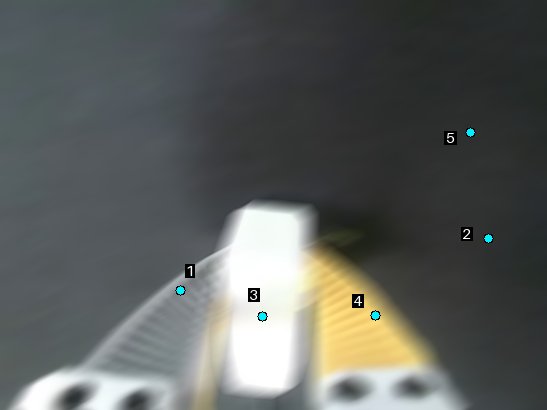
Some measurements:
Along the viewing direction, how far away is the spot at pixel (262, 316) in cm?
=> approximately 10.5 cm
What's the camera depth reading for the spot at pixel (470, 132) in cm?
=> approximately 10.1 cm
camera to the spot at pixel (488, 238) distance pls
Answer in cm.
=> approximately 10.9 cm
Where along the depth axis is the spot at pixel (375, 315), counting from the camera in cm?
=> approximately 9.4 cm
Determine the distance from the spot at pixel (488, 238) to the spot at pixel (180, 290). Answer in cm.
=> approximately 8.6 cm
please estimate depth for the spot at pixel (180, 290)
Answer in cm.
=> approximately 10.3 cm
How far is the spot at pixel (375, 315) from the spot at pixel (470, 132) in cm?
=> approximately 5.3 cm
